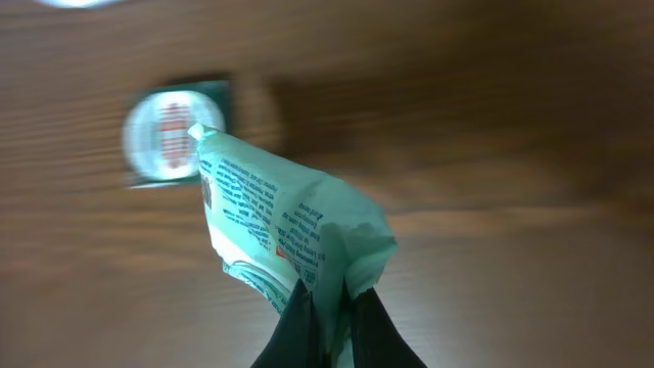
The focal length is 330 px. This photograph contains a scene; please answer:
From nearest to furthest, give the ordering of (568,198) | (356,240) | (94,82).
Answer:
(356,240), (568,198), (94,82)

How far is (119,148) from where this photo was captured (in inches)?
9.67

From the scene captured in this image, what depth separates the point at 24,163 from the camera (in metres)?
0.260

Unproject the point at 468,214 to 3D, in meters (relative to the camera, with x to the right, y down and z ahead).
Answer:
(0.088, 0.019, 0.202)

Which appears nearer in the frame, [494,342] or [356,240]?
[356,240]

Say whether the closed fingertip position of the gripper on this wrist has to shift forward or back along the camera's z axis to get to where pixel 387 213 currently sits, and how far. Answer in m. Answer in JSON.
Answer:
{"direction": "forward", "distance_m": 0.115}

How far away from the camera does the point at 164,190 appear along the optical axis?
0.780 feet

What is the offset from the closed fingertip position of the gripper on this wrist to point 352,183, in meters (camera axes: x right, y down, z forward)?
(0.018, -0.034, 0.120)

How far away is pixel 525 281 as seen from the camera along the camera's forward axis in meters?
0.195

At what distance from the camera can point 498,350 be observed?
19.6 cm

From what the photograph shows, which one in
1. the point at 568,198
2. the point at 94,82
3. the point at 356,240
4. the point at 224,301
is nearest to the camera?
the point at 356,240

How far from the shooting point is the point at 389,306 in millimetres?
207

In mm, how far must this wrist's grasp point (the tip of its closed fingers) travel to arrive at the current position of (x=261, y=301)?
141

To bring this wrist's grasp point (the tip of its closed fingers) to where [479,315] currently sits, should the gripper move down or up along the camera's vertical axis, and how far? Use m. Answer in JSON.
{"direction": "down", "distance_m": 0.045}

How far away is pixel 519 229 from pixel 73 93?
33.1 cm

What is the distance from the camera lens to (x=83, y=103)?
253 millimetres

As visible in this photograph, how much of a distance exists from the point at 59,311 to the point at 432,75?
1.044 feet

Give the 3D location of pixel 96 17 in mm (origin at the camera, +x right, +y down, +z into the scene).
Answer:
(-176, -127, 254)

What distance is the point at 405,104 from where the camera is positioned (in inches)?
8.30

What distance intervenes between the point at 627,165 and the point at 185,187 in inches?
10.90

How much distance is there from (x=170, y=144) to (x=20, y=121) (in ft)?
0.507

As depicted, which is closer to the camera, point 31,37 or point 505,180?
point 505,180

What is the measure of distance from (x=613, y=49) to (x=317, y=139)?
0.599ft

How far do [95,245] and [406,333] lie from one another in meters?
0.230

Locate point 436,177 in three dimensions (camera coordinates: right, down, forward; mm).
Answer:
(70, -3, 206)

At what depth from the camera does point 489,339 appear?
0.646 feet
